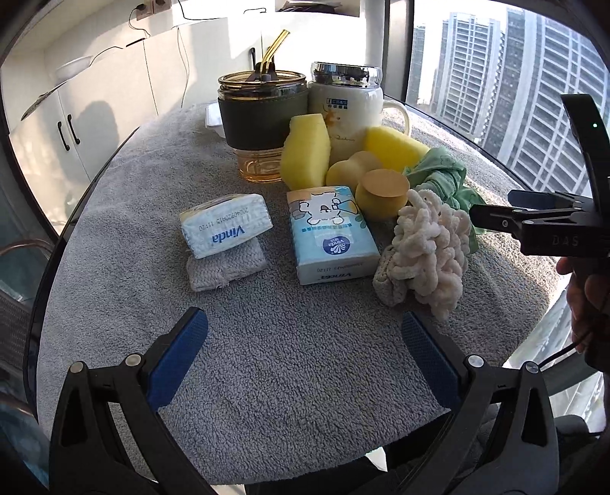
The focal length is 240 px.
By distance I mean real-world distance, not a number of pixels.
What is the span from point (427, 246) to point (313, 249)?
0.066 m

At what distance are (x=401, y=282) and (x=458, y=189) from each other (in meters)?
0.106

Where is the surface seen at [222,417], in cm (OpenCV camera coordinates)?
(-4.4, 9.5, 9.7)

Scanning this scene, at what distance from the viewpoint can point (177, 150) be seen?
12.42 inches

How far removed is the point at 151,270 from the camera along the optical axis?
16.2 cm

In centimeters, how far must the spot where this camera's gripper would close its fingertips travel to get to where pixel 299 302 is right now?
1.6

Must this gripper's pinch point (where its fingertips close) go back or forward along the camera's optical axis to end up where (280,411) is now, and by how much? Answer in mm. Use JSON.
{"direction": "back", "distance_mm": 31}

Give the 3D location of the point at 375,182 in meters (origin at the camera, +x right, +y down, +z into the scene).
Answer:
(0.052, -0.043, 0.159)

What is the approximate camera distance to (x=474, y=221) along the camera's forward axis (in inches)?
5.88

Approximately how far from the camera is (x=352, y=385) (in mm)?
110

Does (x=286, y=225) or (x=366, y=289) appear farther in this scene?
(x=286, y=225)

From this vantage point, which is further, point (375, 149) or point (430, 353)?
point (375, 149)

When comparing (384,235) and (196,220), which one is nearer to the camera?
(196,220)

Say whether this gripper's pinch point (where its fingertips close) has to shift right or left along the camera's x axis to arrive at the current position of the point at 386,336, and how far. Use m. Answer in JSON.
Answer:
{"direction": "right", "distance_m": 0.051}

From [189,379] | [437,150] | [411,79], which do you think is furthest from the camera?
[411,79]

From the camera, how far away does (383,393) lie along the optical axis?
0.105m

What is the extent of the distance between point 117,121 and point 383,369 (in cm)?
94.4

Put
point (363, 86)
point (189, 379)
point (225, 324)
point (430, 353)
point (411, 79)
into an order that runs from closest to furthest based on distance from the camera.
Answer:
point (430, 353)
point (189, 379)
point (225, 324)
point (363, 86)
point (411, 79)

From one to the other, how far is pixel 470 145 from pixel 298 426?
529mm

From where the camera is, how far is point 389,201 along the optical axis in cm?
14.9

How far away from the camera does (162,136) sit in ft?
1.254

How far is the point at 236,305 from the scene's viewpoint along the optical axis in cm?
14.5

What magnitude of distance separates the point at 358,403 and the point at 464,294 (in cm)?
11.2

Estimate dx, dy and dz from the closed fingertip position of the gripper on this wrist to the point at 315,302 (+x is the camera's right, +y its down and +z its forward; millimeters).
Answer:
(9, 3, 16)

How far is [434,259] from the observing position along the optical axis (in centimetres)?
11.0

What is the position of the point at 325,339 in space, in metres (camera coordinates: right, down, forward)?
(0.013, 0.056, 0.130)

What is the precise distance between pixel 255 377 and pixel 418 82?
3.398 ft
